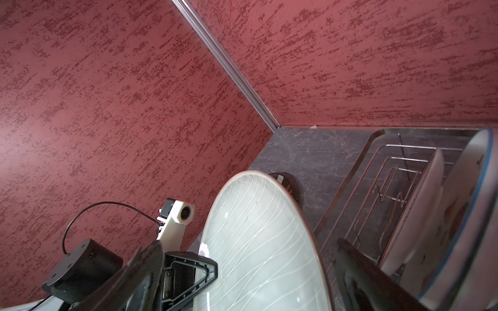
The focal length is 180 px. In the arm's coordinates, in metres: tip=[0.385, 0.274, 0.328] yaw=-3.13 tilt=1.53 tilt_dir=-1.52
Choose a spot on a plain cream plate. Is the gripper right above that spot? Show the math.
Plain cream plate: pixel (264, 242)
Going straight down, the gripper lands at: (296, 292)
Offset right in the image ≈ -0.022 m
Offset up in the image ≈ 0.044 m
Image right, in the arm's axes = (cos(yaw), sin(yaw)) = (cos(-3.13), sin(-3.13)) = (-1.000, -0.012)
Image up, in the arm's axes = (-sin(yaw), cos(yaw)) = (0.012, -1.000)
Move = offset right * image right + offset up * image up = -0.022 * (-1.000, -0.012) + 0.044 * (0.012, -1.000) = (0.023, -0.044) m
New position = tip + move = (0.385, 0.274) + (0.023, -0.044) = (0.408, 0.230) m
Length of the move = sqrt(0.023^2 + (-0.044)^2) = 0.050 m
Lined up (within 0.02 m)? 0.050 >= 0.02, so no
